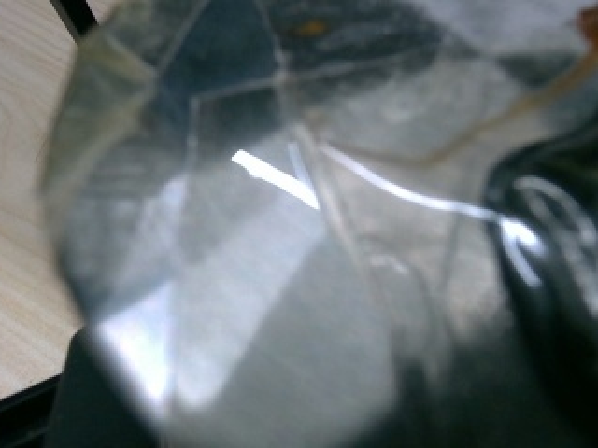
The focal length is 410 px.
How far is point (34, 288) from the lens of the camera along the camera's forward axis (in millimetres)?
142

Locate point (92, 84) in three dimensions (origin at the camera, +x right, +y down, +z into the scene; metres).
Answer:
(-0.094, -0.064, 0.196)

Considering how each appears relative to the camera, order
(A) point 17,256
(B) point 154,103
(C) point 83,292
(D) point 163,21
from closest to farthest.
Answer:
(C) point 83,292, (A) point 17,256, (B) point 154,103, (D) point 163,21

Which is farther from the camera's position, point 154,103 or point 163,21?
point 163,21

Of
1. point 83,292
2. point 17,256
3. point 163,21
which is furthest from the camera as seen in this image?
point 163,21

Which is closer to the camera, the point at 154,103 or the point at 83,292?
the point at 83,292

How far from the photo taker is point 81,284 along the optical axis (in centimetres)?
12.2

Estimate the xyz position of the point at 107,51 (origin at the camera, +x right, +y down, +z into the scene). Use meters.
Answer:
(-0.093, -0.085, 0.208)

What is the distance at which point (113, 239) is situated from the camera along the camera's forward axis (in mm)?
134

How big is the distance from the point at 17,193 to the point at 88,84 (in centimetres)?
6.2

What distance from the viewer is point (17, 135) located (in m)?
0.183

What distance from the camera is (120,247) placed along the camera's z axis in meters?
0.131

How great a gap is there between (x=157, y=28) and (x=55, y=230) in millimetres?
122

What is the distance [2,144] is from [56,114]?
0.078 ft

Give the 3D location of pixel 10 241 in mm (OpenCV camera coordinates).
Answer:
(-102, 6, 153)

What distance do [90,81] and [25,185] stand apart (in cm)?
6.1

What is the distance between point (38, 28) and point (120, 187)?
133 millimetres

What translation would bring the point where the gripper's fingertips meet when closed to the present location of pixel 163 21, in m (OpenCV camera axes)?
(-0.089, -0.111, 0.104)

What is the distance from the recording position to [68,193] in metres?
0.156

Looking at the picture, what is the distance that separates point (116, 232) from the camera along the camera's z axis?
0.447 ft

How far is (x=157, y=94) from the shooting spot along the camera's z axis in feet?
0.618

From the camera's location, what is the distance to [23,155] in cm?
17.6

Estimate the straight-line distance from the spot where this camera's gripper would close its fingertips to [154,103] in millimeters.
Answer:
126
